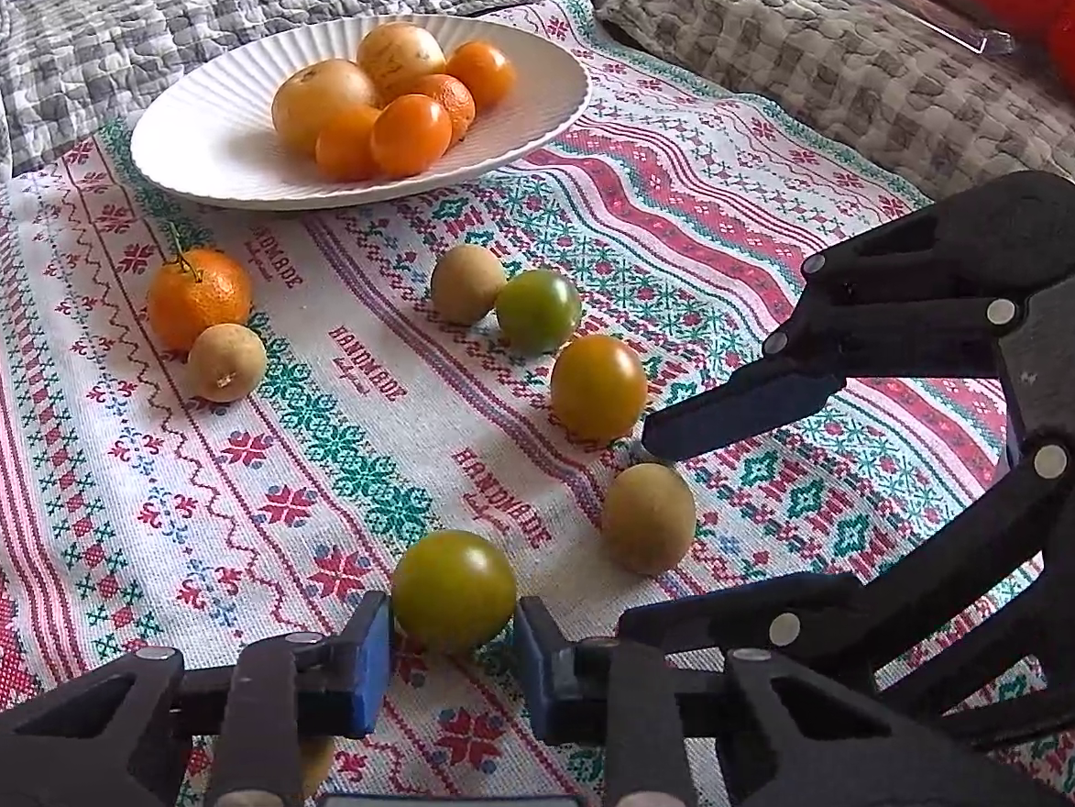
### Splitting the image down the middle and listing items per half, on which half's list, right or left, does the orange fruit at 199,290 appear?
left

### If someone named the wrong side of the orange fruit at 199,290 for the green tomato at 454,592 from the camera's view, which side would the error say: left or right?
left

